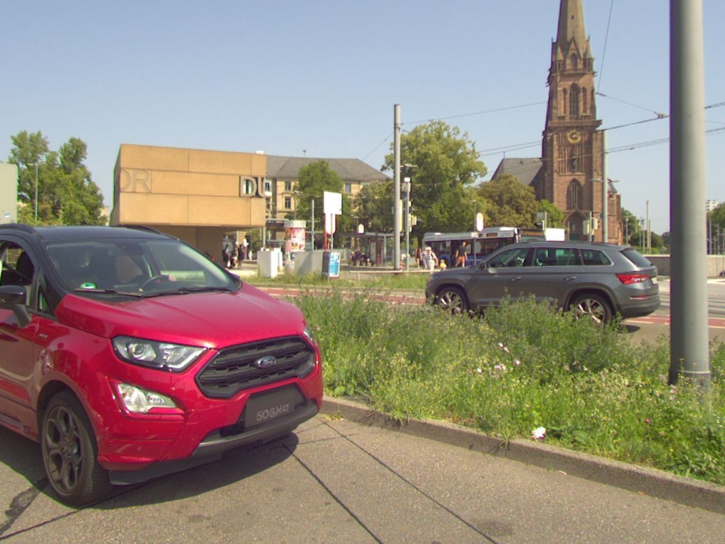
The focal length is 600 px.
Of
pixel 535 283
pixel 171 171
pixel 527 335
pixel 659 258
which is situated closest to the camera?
pixel 527 335

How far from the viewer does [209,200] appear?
37571 millimetres

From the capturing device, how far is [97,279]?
5.11m

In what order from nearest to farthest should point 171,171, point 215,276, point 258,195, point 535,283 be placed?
point 215,276 < point 535,283 < point 171,171 < point 258,195

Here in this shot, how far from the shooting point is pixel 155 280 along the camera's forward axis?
4953mm

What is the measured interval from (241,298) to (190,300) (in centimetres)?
47

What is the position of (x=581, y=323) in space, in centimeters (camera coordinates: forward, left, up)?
(734, -262, -59)

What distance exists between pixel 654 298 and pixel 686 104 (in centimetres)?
611

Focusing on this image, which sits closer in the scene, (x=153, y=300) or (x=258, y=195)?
(x=153, y=300)

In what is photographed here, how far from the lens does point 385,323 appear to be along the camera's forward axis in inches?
278

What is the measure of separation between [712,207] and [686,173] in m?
0.35

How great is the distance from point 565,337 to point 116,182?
38371mm

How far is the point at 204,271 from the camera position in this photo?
483 cm

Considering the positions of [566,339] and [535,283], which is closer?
[566,339]

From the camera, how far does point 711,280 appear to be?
516 centimetres

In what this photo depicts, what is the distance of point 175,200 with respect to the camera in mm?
36632

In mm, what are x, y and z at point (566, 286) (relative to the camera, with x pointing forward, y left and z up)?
(11364, -3782, -258)

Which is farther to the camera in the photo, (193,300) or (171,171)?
(171,171)

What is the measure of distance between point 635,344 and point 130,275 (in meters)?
5.32

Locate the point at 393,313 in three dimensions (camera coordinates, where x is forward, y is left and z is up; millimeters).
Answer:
(7540, -378, -499)

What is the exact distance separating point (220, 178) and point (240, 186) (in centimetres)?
130

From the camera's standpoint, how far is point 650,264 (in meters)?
10.8

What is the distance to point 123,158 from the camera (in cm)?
3526
